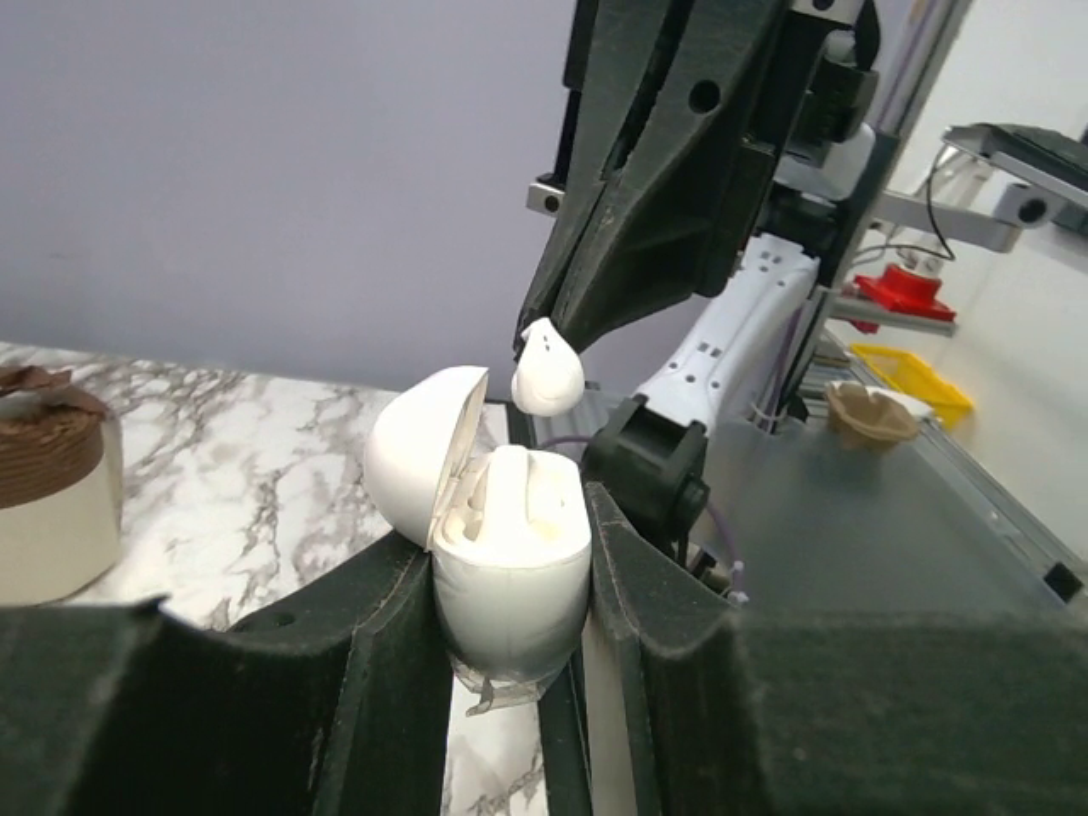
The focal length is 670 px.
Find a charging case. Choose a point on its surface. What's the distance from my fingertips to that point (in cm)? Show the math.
Where the fingertips would meet: pixel (520, 500), depth ≈ 14.9 cm
Charging case: pixel (500, 519), depth ≈ 9.7 cm
Forward = object depth − fingertip depth = 9.7 − 14.9 = -5.2 cm
Right of the fingertips ≈ -0.1 cm
Down from the fingertips ≈ -0.4 cm
Distance = √(forward² + right² + down²) = √((-5.2)² + (-0.1)² + (-0.4)²) = 5.2 cm
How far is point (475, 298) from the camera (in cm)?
72.0
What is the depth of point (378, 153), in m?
0.630
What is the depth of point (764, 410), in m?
0.813
